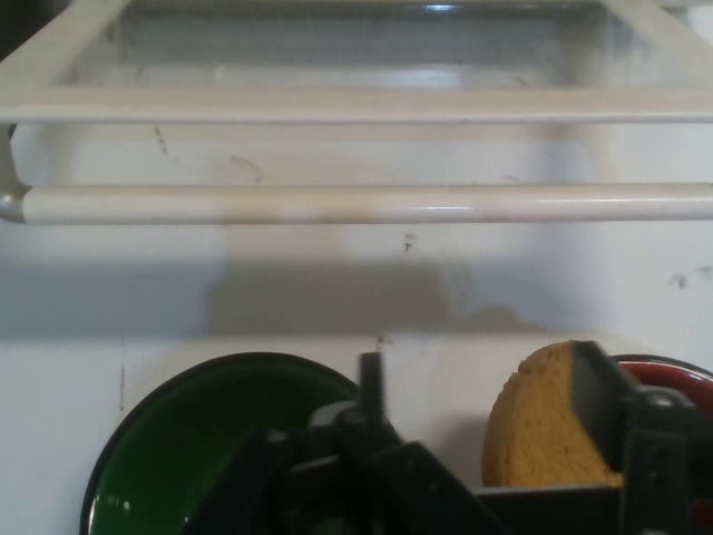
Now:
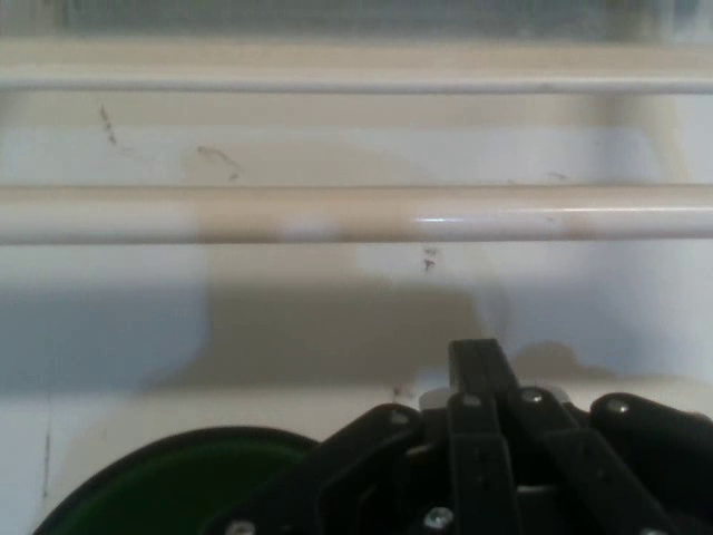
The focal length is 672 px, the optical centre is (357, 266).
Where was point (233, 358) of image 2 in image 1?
[258, 315]
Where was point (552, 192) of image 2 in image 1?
[475, 187]
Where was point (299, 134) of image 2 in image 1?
[309, 146]
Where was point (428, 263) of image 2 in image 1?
[407, 245]
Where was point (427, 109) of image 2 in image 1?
[410, 126]
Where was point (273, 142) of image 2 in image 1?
[289, 152]
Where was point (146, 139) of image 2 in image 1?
[191, 150]
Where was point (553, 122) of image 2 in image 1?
[510, 136]
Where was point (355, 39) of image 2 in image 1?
[355, 70]
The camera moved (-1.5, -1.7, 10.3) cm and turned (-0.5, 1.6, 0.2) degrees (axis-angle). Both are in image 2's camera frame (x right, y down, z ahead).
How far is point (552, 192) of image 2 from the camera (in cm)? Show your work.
Match in image 1: (475, 187)
Lens distortion: small
Without the rotation = (475, 187) rotated by (0.5, -1.6, -0.2) degrees = (456, 181)
Disparity in x = 456 - 552 = -96 px
Pixels from centre = 456 - 357 = 99 px
Depth = (focal length * move right - pixels from centre * move ahead) / disparity = (672 * (-1.5) - 99 * 10.3) / (-96) = (-1008 - 1019.7) / (-96) = -2027.7 / (-96) = 21.1 cm
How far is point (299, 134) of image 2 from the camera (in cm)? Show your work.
Match in image 1: (309, 146)
Lens distortion: small
Without the rotation = (309, 146) rotated by (0.5, -1.6, -0.2) degrees = (290, 140)
Disparity in x = 290 - 299 = -9 px, too small to triangulate
Depth ~ 37.9 cm
